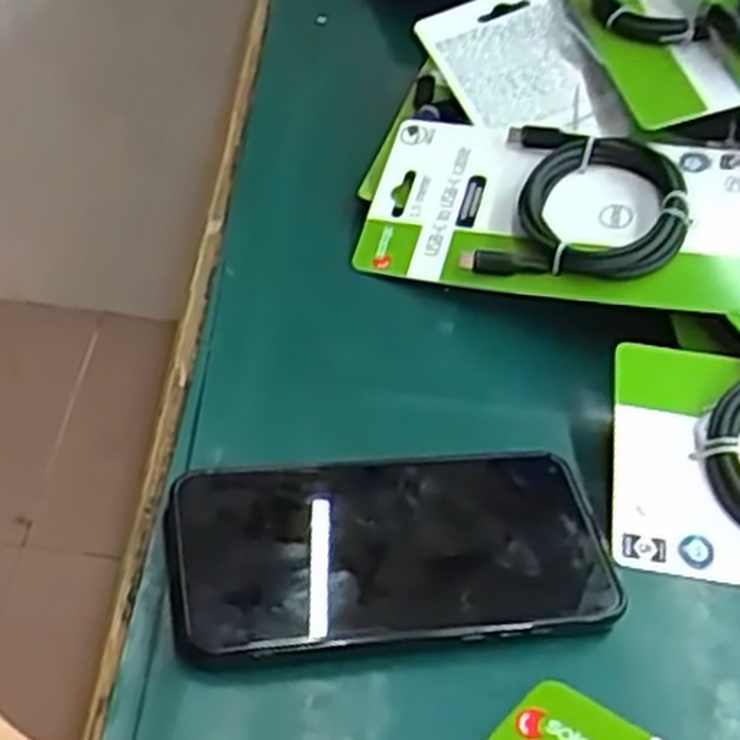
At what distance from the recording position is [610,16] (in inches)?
21.61

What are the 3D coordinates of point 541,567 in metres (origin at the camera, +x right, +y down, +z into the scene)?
(0.062, 0.072, 0.375)

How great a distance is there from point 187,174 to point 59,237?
0.249 metres

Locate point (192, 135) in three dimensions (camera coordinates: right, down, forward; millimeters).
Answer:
(-228, -302, 1322)

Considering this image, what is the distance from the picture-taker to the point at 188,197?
1382mm

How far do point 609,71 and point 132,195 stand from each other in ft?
3.259

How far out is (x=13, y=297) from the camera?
152.2 cm

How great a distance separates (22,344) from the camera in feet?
5.094

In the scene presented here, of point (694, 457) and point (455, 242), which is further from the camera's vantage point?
point (455, 242)

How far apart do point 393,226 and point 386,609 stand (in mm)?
223

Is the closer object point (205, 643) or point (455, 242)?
point (205, 643)

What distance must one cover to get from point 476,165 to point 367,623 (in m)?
0.266

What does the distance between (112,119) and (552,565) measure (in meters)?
1.139

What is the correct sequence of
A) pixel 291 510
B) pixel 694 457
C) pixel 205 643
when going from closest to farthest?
1. pixel 205 643
2. pixel 291 510
3. pixel 694 457

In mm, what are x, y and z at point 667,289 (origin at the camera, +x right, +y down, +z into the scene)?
(132, -36, 466)

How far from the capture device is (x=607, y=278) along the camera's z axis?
0.469 metres

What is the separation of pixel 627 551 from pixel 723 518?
0.042 metres

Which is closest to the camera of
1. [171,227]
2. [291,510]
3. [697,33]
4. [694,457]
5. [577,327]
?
[291,510]

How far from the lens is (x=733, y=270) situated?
18.35 inches

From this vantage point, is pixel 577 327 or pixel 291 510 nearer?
pixel 291 510

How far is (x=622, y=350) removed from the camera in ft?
1.448

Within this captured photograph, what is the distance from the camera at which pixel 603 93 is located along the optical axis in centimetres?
55.9

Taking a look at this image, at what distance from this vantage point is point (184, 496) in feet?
1.227
